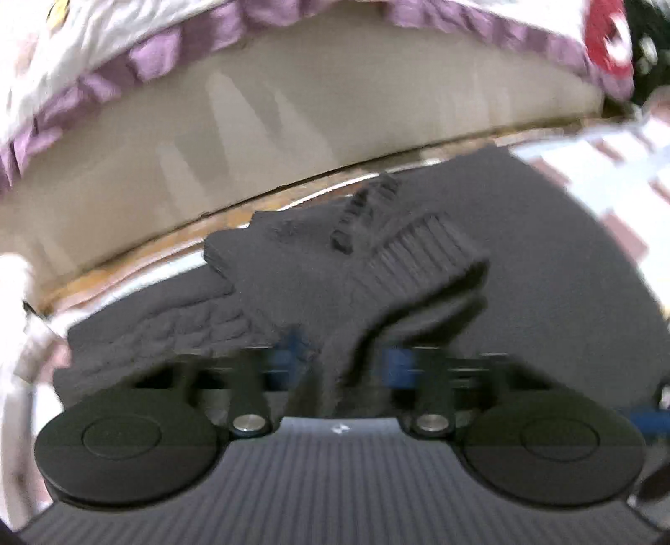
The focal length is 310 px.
**Less than 3 cm from the camera: is that where pixel 106,402 is? Return a boolean.**
false

**need distance pixel 464,482 to pixel 106,402**
8.5 cm

**distance camera pixel 260,433**
6.2 cm

**Say the depth of pixel 457,14.**
26.0 cm

**How far away from the viewer does pixel 357,463 sit?**
5.3 cm

**Depth to pixel 190,413, please.**
6.2 cm

**distance pixel 457,14 and pixel 521,424**
40.8 cm

**Depth reading at pixel 521,424?**
5.7 cm

